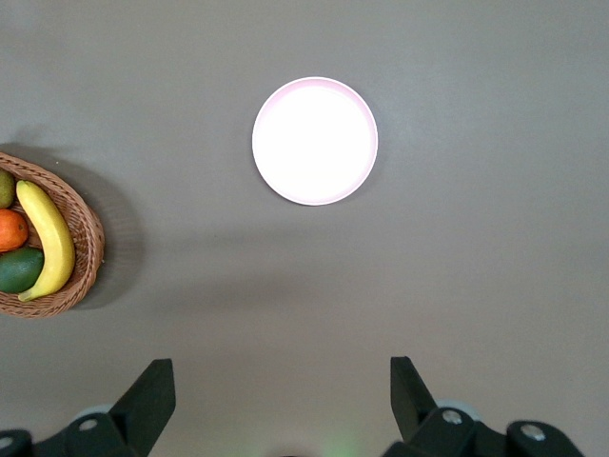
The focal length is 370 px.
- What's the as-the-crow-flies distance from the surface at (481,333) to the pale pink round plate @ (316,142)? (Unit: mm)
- About 438 millimeters, straight-line.
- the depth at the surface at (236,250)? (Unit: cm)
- 62.8 centimeters, roughly.
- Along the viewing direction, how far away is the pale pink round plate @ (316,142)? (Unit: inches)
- I'd estimate 23.2 inches.
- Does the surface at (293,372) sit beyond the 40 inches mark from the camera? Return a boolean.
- False
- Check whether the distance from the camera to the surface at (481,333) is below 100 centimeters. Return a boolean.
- True
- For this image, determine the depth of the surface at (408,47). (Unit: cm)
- It's roughly 57.4 centimeters from the lens.
